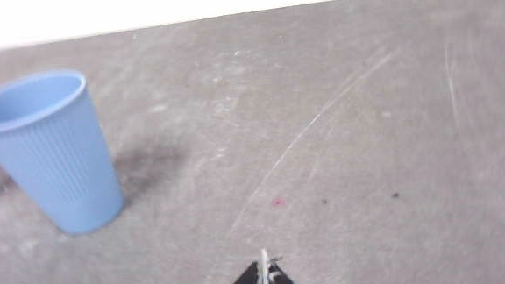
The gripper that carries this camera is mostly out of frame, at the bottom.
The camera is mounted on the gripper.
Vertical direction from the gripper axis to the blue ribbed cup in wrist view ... up
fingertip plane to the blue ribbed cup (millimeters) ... 140
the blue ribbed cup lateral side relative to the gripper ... left
